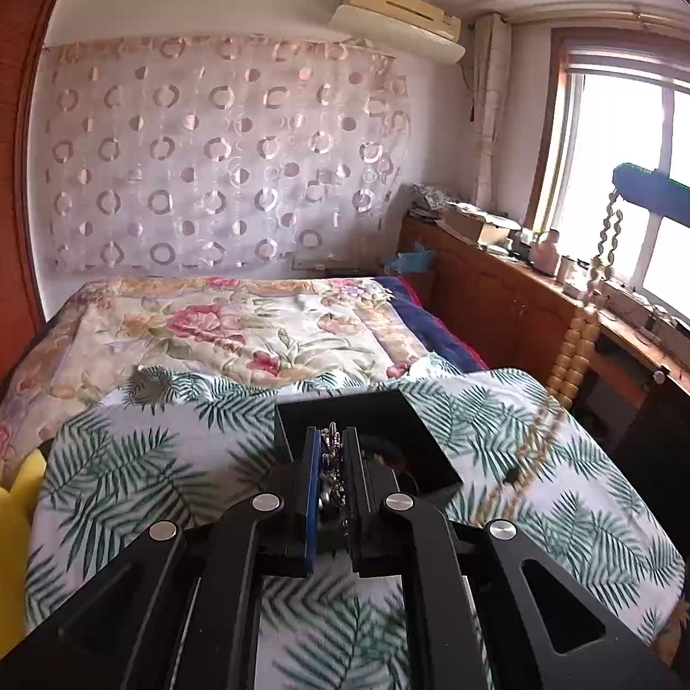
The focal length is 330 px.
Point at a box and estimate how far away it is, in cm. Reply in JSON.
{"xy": [381, 417], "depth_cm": 33.7}
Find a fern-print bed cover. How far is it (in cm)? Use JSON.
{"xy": [176, 446], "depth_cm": 30.2}
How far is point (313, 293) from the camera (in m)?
1.362
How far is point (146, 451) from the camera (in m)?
0.288
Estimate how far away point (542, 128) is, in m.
1.364
